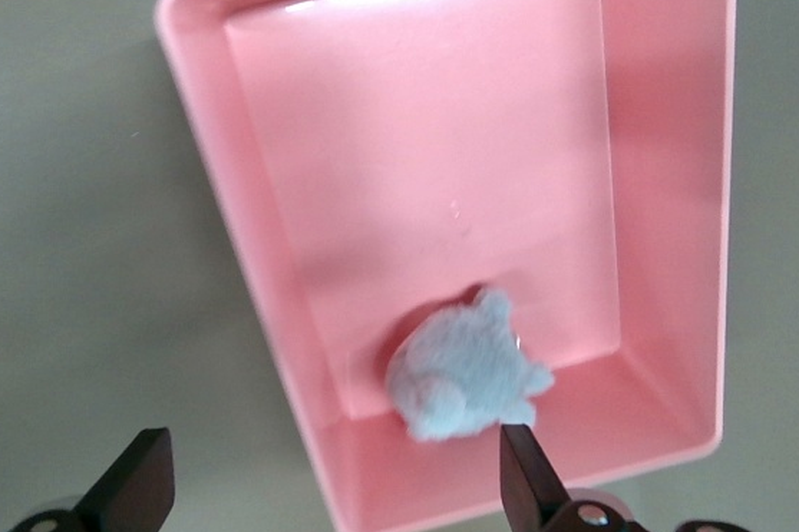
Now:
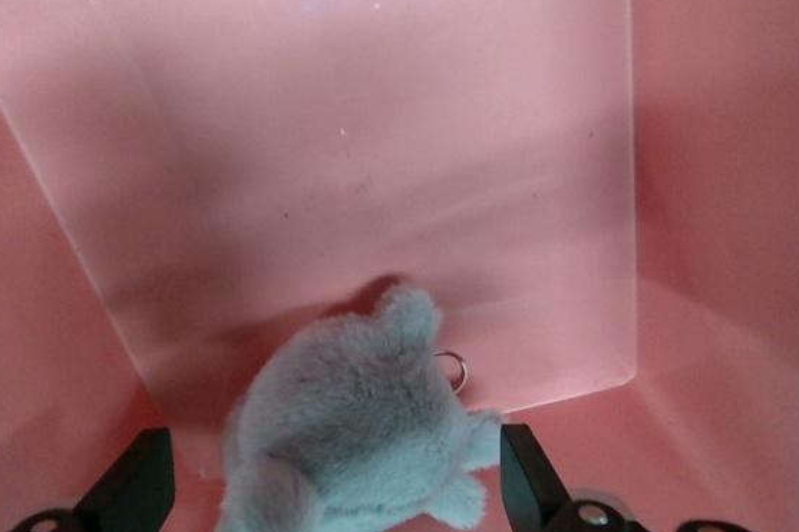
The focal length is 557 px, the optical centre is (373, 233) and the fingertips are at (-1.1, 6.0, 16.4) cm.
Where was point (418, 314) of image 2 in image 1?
[500, 303]
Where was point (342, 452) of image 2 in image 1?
[470, 373]
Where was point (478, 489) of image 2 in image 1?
[532, 406]
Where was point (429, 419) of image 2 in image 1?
[510, 361]
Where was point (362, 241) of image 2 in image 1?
[464, 264]
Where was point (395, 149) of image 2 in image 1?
[484, 213]
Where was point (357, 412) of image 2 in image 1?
[476, 354]
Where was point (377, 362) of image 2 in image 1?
[482, 329]
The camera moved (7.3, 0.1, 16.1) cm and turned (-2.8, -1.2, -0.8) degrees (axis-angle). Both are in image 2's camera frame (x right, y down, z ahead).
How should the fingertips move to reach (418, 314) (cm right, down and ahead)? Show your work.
In image 1: (500, 303)
Lens distortion: small
Corrected for the turn = (500, 303) rotated by (2.8, 1.2, 0.8) degrees = (511, 278)
Shift in x = 511 - 418 = 93 px
Pixels from centre = 511 - 373 = 138 px
Depth = (focal length * move right - pixels from centre * move ahead) / shift = (557 * 7.3 - 138 * 16.1) / 93 = (4066.1 - 2221.8) / 93 = 1844.3 / 93 = 19.8 cm
Right of the camera = (x - centre x) * depth / focal length = (418 - 373) * 19.8 / 557 = 1.6 cm
Down from the camera = (y - centre y) * depth / focal length = (314 - 233) * 19.8 / 557 = 2.9 cm
Offset = (right, down, depth) - fingertips = (1.6, 2.9, 19.8) - (-1.1, 6.0, 16.4) = (2.7, -3.1, 3.4) cm
Between the fingers? no
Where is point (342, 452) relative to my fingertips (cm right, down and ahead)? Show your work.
In image 1: (470, 373)
Lens distortion: small
Corrected for the turn = (470, 373) rotated by (2.8, 1.2, 0.8) degrees = (479, 346)
Shift in x = 479 - 342 = 137 px
Pixels from centre = 479 - 373 = 106 px
Depth = (focal length * move right - pixels from centre * move ahead) / shift = (557 * 7.3 - 106 * 16.1) / 137 = (4066.1 - 1706.6) / 137 = 2359.5 / 137 = 17.2 cm
Right of the camera = (x - centre x) * depth / focal length = (342 - 373) * 17.2 / 557 = -1.0 cm
Down from the camera = (y - centre y) * depth / focal length = (452 - 233) * 17.2 / 557 = 6.8 cm
Offset = (right, down, depth) - fingertips = (-1.0, 6.8, 17.2) - (-1.1, 6.0, 16.4) = (0.1, 0.8, 0.8) cm
Between the fingers? maybe
